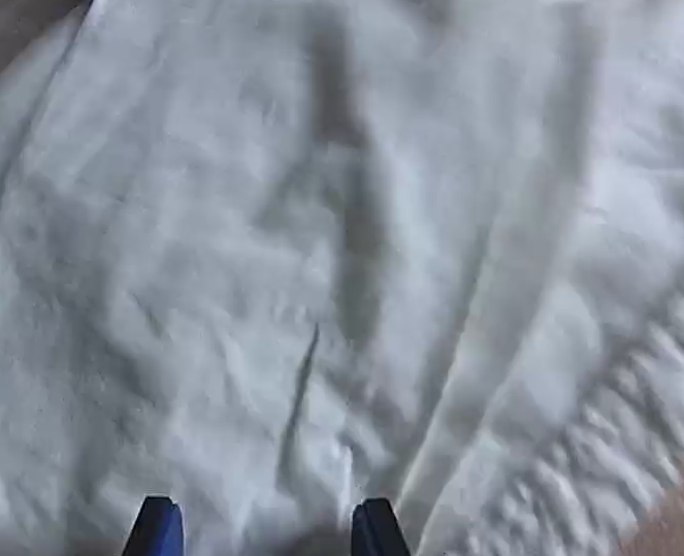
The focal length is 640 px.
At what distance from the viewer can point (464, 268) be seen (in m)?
0.133

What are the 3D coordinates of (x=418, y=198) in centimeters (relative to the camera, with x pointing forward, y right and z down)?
(14.0, 1.7, -1.8)

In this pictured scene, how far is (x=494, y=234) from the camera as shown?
13.4cm

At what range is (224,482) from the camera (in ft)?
0.425

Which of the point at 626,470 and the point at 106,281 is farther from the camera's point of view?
the point at 106,281

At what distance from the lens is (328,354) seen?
0.135 metres

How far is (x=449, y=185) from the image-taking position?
0.140 m

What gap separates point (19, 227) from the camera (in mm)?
170

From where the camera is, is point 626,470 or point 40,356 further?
point 40,356

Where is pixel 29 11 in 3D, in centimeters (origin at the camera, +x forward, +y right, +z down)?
(23.3, -12.9, -11.9)

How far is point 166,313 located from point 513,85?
0.099 m

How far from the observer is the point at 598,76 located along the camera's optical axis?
139 millimetres

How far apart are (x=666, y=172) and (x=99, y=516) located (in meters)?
0.154

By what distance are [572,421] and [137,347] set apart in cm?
9.8

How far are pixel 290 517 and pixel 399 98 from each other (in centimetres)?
9.9

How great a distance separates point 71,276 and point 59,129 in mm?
55

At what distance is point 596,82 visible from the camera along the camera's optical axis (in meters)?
0.138

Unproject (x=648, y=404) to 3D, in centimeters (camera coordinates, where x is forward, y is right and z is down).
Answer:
(11.3, 6.1, 2.3)

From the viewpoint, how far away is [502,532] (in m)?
0.115

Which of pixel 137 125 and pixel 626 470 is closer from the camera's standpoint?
pixel 626 470

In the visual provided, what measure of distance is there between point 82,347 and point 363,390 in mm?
74
